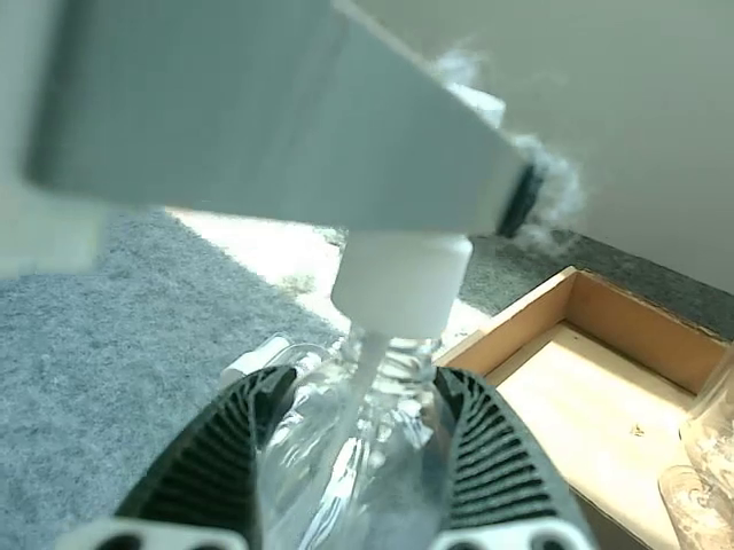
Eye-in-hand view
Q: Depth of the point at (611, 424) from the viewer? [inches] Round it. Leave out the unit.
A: 11
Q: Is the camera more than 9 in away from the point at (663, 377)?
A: Yes.
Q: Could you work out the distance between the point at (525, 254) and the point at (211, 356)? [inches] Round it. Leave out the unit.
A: 10
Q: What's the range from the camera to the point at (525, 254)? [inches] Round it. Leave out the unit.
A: 17
